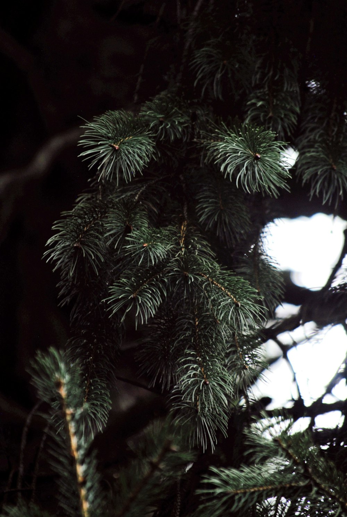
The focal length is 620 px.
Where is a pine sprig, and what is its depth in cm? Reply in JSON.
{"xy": [249, 159], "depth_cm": 37.0}
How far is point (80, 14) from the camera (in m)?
0.550
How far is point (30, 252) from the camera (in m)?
0.523
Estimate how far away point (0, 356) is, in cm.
49.7
